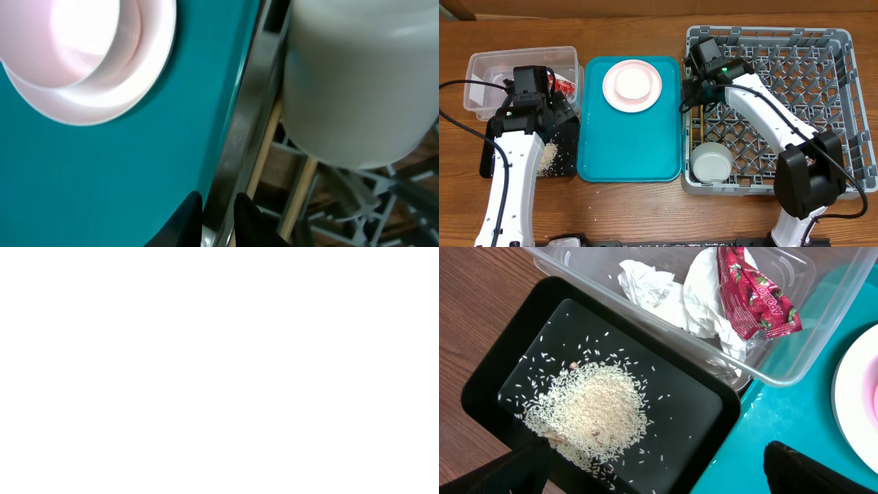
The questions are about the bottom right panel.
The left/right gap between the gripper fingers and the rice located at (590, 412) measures 0.084 meters to the left.
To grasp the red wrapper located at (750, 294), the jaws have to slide right.
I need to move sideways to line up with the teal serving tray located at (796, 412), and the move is 0.158 meters to the right.
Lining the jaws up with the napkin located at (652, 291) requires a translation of 0.007 meters to the left and 0.046 meters up.
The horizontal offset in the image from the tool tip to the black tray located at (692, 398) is 0.040 meters to the right.
